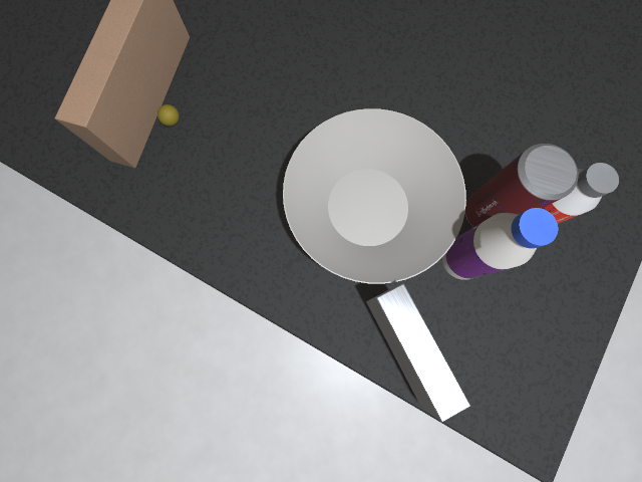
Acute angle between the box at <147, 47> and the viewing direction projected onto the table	15°
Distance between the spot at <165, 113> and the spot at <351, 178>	23.9 cm
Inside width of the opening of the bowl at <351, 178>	19.3 cm
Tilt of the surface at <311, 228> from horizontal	48°
